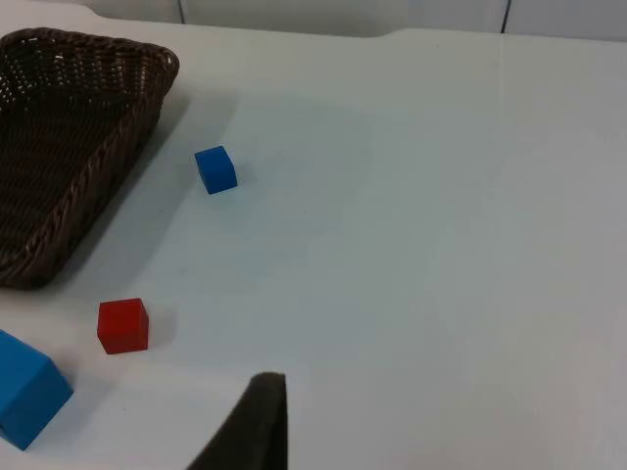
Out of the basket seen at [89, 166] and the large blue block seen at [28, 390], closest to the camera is the large blue block.
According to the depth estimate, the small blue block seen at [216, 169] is 53.2 centimetres from the camera.
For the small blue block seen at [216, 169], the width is 3.0 centimetres.
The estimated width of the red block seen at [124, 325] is 3.5 centimetres.
